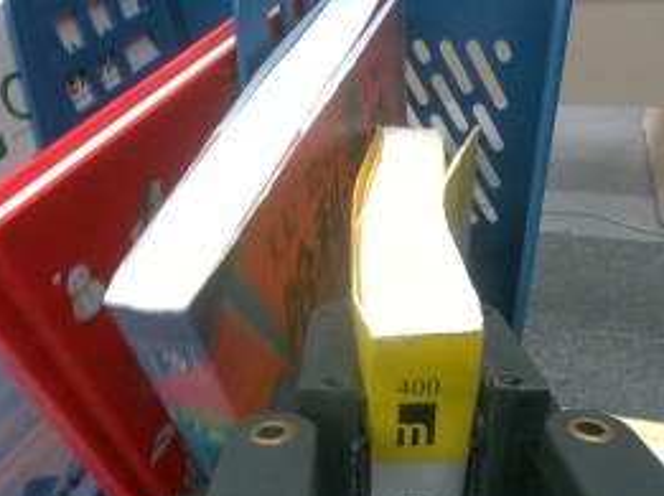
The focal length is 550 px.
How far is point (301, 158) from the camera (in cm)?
12.5
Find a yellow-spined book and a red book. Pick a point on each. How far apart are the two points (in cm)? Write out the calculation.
Yellow-spined book: pixel (415, 298), depth ≈ 8.1 cm
Red book: pixel (24, 255), depth ≈ 10.7 cm
Difference across the image ≈ 7.3 cm
Depth difference = 10.7 - 8.1 = 2.6 cm
Distance = √(difference across the image² + depth difference²) = √(7.3² + 2.6²) = 7.7 cm
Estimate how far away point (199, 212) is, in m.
0.104
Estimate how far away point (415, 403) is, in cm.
8.0
